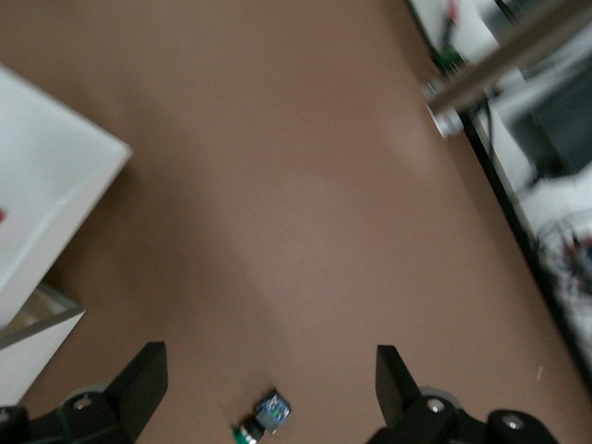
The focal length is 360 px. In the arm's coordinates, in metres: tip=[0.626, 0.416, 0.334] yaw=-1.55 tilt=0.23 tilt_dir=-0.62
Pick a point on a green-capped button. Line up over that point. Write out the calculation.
Green-capped button: at (264, 418)
Where the gripper would land: (255, 282)
Gap right in the image ≈ 0.008 m
Gap up in the image ≈ -0.176 m
Image right, in the arm's axes = (cos(yaw), sin(yaw)) = (cos(-1.55), sin(-1.55)) = (0.021, -1.000)
Image up, in the arm's axes = (-sin(yaw), cos(yaw)) = (1.000, 0.021)
Move = gap right × image right + gap up × image up = 0.008 × (0.021, -1.000) + (-0.176) × (1.000, 0.021) = (-0.176, -0.012) m
New position = tip + move = (0.626, 0.416) + (-0.176, -0.012) = (0.450, 0.404) m
Distance to move = √((-0.176)² + (-0.012)²) = 0.176 m
Lined up to begin with (within 0.02 m)? 0.176 ≥ 0.02, so no
